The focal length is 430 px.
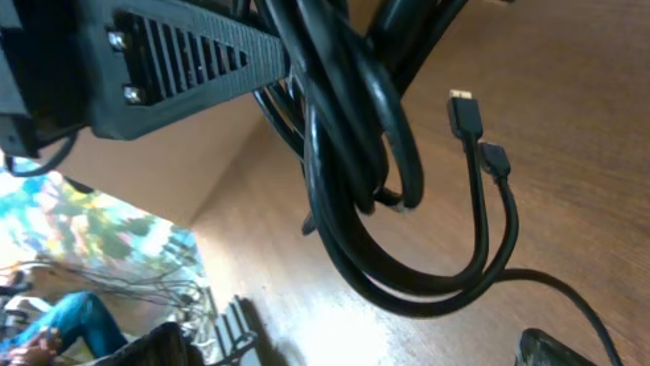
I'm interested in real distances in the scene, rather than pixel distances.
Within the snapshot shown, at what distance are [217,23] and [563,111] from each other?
1.094 feet

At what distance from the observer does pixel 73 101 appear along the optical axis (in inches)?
6.84

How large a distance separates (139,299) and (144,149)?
5.932 feet

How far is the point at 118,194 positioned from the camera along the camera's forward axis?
2.752ft

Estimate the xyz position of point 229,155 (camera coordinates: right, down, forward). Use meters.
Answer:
(-0.192, -0.056, 0.885)

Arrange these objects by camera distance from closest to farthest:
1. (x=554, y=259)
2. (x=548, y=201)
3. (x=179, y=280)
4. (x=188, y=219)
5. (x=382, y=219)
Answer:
(x=554, y=259)
(x=548, y=201)
(x=382, y=219)
(x=188, y=219)
(x=179, y=280)

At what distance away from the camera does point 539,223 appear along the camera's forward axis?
339mm

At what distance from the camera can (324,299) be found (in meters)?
0.488

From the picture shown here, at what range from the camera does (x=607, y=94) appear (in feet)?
1.146

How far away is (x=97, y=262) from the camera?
2377 mm

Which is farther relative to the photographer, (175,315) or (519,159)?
(175,315)

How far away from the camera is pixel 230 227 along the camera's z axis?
29.54 inches

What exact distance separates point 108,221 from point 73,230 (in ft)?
0.551

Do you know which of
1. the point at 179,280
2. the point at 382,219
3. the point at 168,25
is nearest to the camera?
the point at 168,25

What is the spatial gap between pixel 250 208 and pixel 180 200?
0.228m

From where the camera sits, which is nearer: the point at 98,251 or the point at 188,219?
the point at 188,219

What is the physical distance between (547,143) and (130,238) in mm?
2427

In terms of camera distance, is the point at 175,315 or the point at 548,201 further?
the point at 175,315

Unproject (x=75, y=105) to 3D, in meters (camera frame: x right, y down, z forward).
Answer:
(-0.098, -0.031, 0.175)

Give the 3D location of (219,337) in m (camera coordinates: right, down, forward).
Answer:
(-0.139, 0.207, 0.578)

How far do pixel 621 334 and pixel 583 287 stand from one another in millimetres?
39

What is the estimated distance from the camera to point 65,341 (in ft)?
5.328

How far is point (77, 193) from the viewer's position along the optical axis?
7.323 feet
